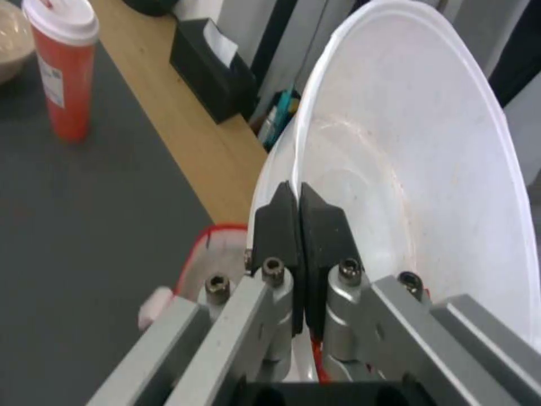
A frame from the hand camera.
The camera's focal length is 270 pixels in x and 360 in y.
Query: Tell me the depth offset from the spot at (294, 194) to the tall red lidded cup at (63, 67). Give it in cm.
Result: Approx. 29.5 cm
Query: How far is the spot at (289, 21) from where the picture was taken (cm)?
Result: Approx. 87.8 cm
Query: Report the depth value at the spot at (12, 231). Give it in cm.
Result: Approx. 41.2 cm
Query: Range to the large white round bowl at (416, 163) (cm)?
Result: Approx. 23.3 cm
